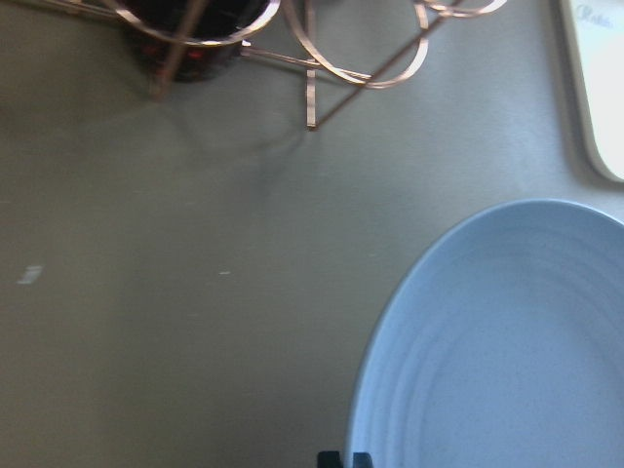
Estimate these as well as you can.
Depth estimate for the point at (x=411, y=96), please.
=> The camera is 30.6 cm from the point at (x=411, y=96).
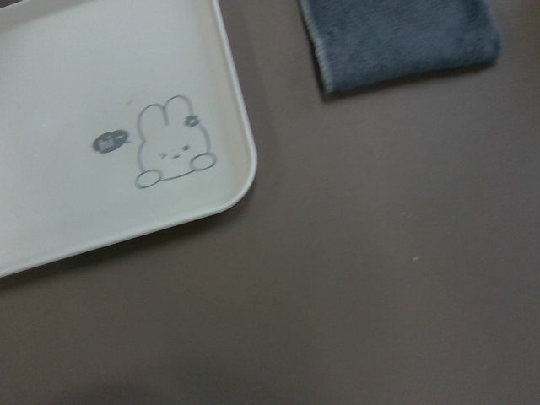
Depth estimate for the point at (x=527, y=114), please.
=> The camera is 25.9 cm from the point at (x=527, y=114).
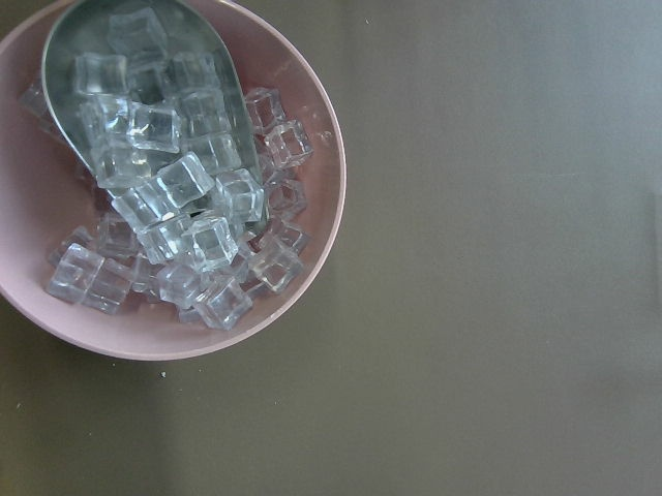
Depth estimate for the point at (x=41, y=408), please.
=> The camera is 33.4 cm from the point at (x=41, y=408).
